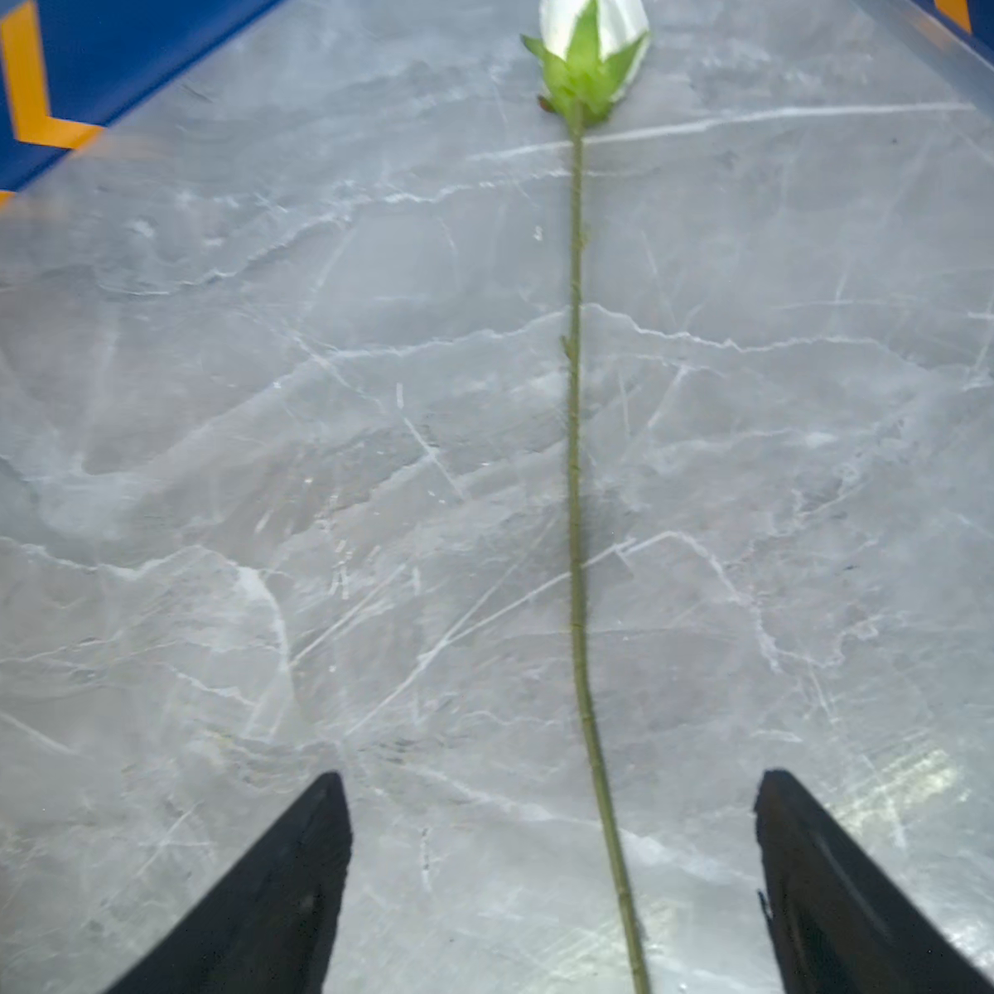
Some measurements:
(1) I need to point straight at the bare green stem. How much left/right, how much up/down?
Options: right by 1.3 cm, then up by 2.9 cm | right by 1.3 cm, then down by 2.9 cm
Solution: right by 1.3 cm, then up by 2.9 cm
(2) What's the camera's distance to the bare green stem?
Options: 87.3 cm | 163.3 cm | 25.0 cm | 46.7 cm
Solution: 25.0 cm
